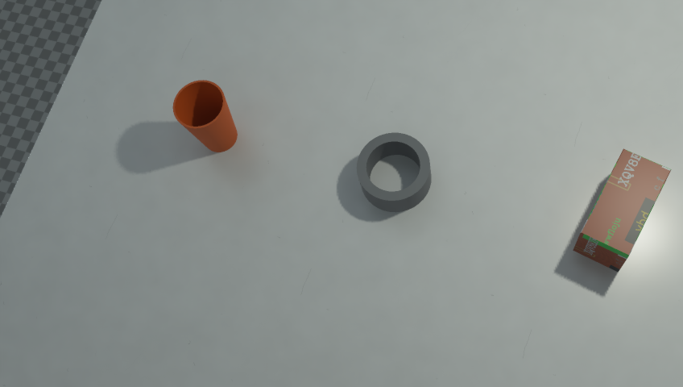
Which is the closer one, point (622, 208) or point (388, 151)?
point (622, 208)

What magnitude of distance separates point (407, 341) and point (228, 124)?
402 millimetres

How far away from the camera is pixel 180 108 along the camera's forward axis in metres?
1.171

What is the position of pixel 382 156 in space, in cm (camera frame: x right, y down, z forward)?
(6.0, -5.4, 119.2)

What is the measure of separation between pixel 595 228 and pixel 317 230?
1.261ft

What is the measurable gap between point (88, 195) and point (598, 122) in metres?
0.770

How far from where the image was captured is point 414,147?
1146mm

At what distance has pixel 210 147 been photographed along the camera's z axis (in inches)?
48.16

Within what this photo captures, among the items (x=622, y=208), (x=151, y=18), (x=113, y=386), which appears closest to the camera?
(x=622, y=208)

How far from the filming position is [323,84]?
1257mm

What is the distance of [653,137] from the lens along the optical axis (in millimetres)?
1151

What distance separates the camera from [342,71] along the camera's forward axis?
1.260 meters

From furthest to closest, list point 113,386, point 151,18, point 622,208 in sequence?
1. point 151,18
2. point 113,386
3. point 622,208

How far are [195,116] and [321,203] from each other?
23.1 cm

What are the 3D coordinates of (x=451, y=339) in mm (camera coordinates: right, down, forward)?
(148, 197, 1091)

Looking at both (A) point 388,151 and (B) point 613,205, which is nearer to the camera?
(B) point 613,205

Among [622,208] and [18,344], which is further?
[18,344]

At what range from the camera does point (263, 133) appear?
1.241 metres

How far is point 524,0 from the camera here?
1.259 m

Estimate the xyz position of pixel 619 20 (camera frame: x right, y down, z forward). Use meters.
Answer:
(0.419, -0.260, 1.223)

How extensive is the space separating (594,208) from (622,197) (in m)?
0.039

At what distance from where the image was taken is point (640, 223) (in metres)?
1.030

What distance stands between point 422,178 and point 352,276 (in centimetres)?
16.8
